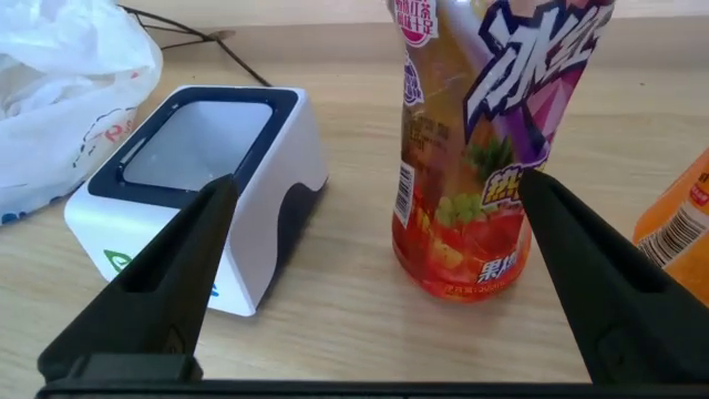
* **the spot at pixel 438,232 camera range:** 14.3 centimetres
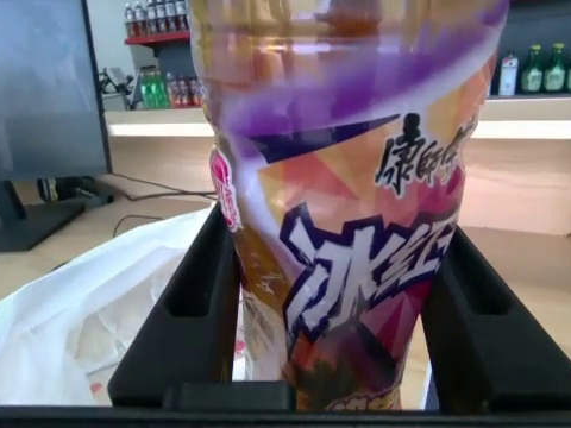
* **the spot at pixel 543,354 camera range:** 6.9 centimetres
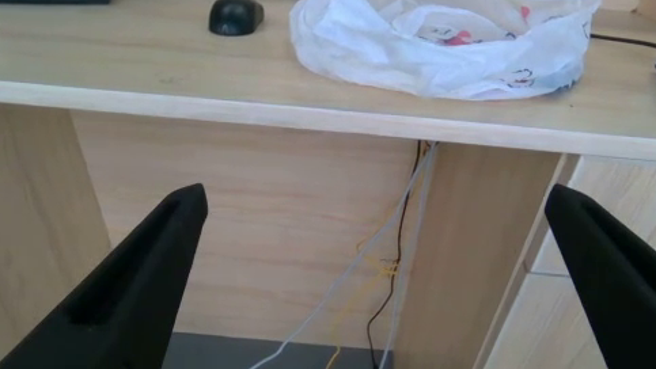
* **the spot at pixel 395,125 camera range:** 35.1 centimetres
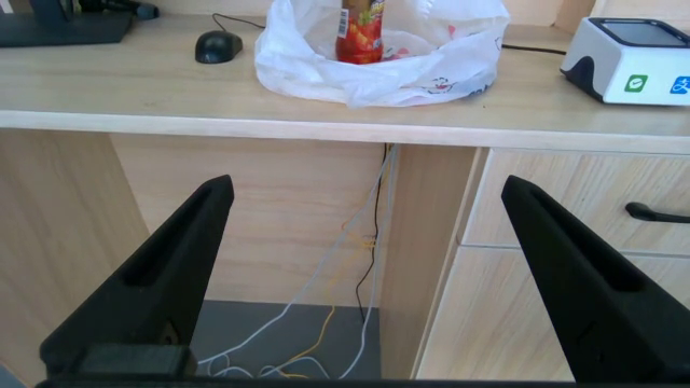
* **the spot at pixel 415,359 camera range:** 62.2 centimetres
